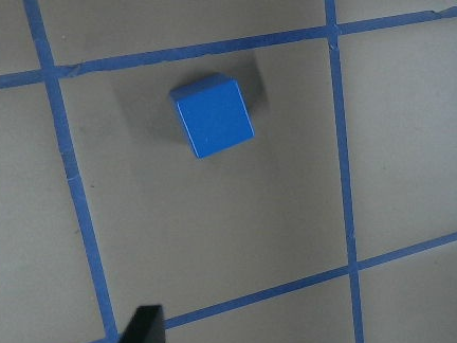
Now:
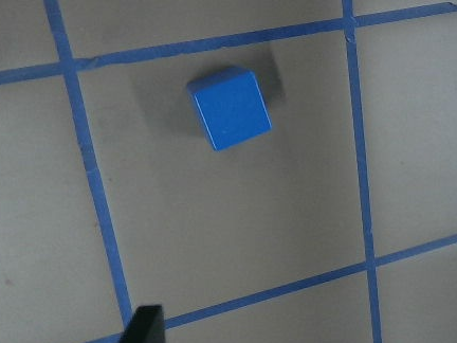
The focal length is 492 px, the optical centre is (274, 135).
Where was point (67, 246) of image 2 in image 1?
[49, 253]
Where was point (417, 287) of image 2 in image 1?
[399, 290]
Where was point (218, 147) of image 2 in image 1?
[200, 154]
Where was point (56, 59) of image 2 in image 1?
[37, 67]
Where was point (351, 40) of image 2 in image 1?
[334, 48]
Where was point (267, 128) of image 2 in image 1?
[249, 135]
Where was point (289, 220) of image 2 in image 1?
[272, 226]
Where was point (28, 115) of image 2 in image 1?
[8, 123]
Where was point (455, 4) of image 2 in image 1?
[437, 12]
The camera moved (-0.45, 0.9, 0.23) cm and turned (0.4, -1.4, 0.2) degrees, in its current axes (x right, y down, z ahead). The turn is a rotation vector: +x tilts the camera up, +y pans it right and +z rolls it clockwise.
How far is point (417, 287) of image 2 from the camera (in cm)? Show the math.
In image 1: (399, 290)
Lens distortion: small
Corrected for the turn = (399, 290) rotated by (-0.4, 1.4, -0.2) degrees = (413, 294)
Disparity in y = 294 - 287 = 7 px, too small to triangulate
Estimated depth ~ 52.1 cm
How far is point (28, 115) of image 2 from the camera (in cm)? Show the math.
In image 1: (8, 123)
Lens distortion: small
Corrected for the turn = (8, 123) rotated by (-0.4, 1.4, -0.2) degrees = (23, 127)
Disparity in y = 127 - 115 = 12 px
Pixels from centre = 127 - 135 = -8 px
Depth = (focal length * move down - pixels from centre * move ahead) / disparity = (492 * 0.9 - (-8) * 0.23) / 12 = (442.8 - (-1.84)) / 12 = 444.64 / 12 = 37.1 cm
